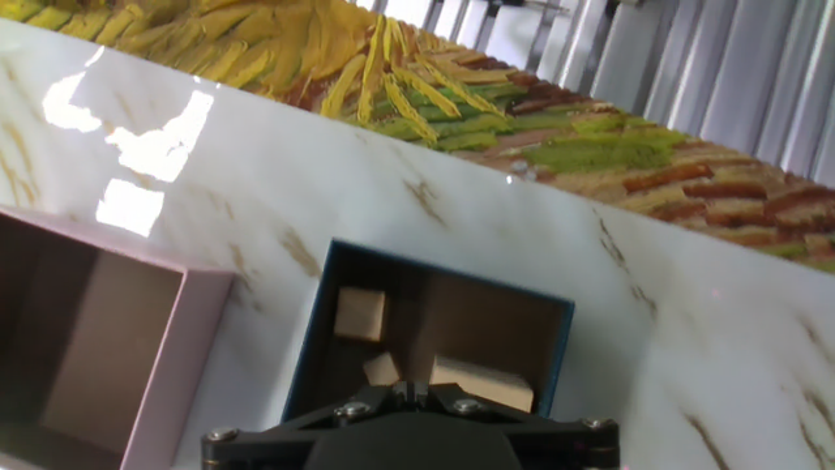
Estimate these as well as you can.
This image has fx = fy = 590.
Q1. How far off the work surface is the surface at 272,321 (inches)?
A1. 0.0 inches

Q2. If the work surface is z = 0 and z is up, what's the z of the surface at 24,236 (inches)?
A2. 0.9 inches

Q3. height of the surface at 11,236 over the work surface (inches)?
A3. 1.4 inches

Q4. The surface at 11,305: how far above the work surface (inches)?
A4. 0.6 inches

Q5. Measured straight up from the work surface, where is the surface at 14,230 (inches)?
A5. 1.3 inches

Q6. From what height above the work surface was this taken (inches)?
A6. 16.3 inches

